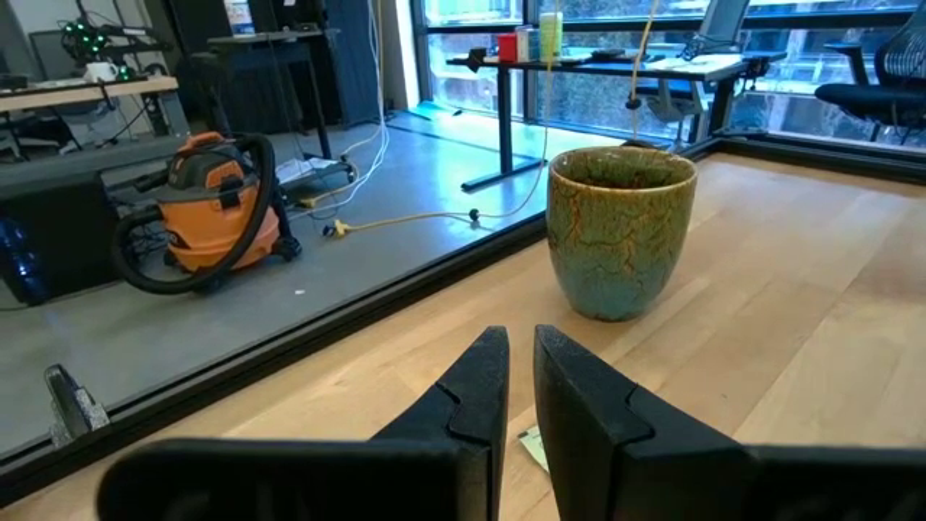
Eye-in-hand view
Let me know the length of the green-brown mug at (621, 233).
138 millimetres.

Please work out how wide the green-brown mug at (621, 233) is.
Best guess: 93 millimetres.

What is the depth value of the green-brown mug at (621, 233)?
It's about 303 millimetres away.

